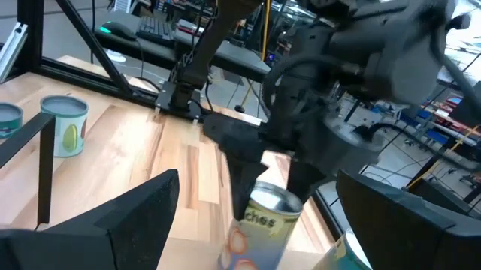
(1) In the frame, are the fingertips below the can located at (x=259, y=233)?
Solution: No.
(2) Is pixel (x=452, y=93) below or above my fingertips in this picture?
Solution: Above.
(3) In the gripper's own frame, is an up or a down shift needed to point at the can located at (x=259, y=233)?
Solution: Down.
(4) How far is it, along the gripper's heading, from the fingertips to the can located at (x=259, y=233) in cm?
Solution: 10.1cm.
